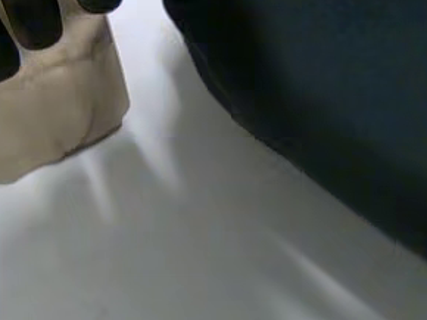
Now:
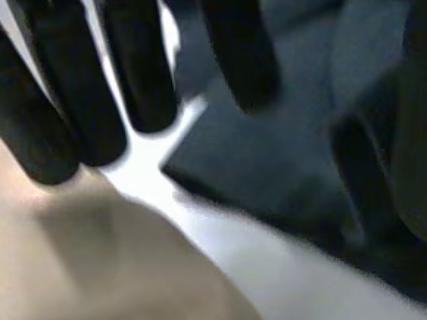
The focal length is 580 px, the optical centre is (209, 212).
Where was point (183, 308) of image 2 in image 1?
[68, 17]
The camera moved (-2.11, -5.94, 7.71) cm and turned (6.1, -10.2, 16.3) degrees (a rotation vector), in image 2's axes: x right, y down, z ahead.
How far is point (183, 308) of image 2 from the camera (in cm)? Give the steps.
Match in image 1: (68, 17)
Lens distortion: small
Corrected for the turn = (68, 17) rotated by (-6.1, 10.2, -16.3) degrees = (138, 118)
Parallax in y = 118 - 308 = -190 px
Pixels from centre = 118 - 212 = -94 px
Depth = (focal length * move down - pixels from centre * move ahead) / parallax = (580 * (-5.94) - (-94) * 7.71) / (-190) = (-3445.2 - (-724.74)) / (-190) = -2720.46 / (-190) = 14.3 cm
